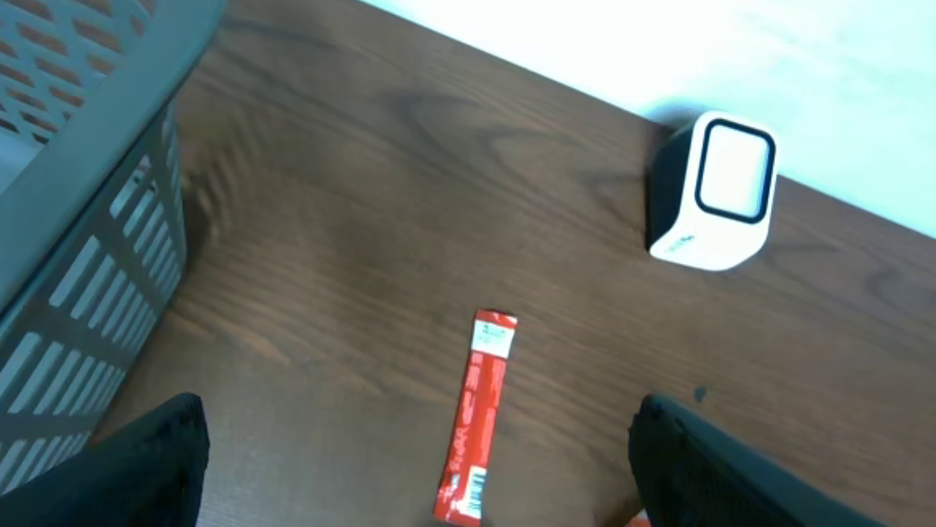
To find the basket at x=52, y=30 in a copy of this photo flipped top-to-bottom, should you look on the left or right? left
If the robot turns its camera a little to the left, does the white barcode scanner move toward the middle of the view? no
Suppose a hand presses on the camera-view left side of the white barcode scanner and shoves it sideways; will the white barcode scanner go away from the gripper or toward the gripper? away from the gripper
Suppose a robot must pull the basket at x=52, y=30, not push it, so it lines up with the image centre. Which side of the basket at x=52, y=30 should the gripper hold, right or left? right
